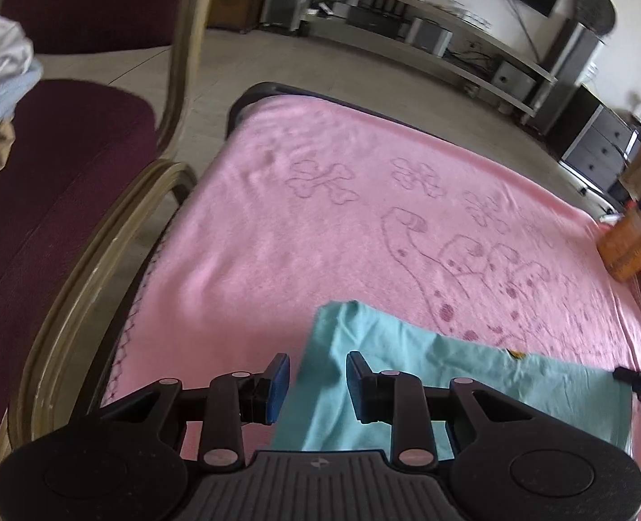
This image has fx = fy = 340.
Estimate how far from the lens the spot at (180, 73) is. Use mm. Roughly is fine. 270mm
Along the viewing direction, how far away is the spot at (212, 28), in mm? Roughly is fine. 1649mm
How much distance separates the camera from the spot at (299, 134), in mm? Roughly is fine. 351mm
